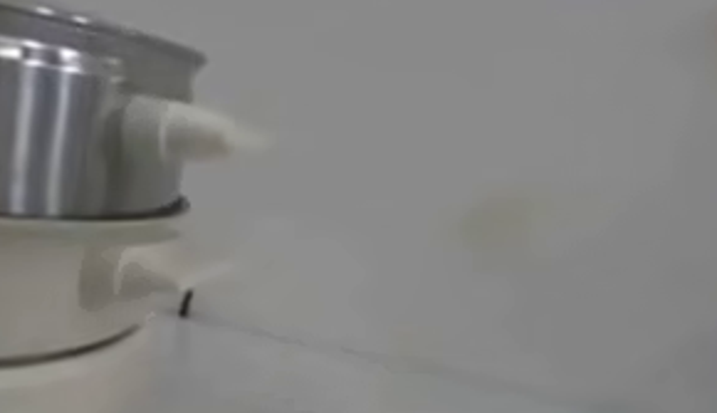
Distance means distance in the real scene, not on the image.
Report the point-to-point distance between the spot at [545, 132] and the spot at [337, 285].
21.4cm.
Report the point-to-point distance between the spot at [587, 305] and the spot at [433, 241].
14.1cm.
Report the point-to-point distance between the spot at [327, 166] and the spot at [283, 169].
3.9cm.
